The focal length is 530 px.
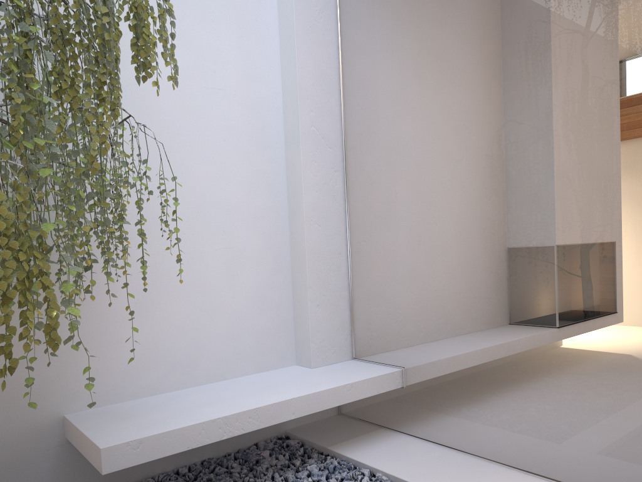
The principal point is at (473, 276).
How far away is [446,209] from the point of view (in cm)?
270

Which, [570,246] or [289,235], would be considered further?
[289,235]

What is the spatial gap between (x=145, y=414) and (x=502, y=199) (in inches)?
73.7

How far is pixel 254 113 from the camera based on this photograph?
3064mm

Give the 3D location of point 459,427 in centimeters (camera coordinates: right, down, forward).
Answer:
(-3, 78, 273)

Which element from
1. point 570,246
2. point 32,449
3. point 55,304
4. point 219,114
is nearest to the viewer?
point 55,304

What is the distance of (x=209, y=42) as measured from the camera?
2879 millimetres

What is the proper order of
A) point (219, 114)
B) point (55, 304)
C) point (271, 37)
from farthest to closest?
point (271, 37) > point (219, 114) > point (55, 304)

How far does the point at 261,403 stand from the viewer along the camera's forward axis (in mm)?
2464

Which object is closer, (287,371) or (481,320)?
(481,320)

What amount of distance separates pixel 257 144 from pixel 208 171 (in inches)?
13.4

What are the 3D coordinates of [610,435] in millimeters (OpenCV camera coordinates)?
(584, 645, 2137)

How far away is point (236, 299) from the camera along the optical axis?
3006 mm

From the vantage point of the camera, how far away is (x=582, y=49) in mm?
2113

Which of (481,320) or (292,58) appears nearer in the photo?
(481,320)

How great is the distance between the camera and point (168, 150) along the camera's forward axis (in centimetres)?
274

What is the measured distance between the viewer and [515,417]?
247 cm

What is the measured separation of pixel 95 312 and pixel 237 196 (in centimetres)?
91

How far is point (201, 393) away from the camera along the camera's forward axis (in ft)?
8.85

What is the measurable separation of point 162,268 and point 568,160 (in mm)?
2108

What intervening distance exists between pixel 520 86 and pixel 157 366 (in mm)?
2262

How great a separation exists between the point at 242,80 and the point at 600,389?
102 inches

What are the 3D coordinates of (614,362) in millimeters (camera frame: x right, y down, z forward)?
(586, 342, 2102)
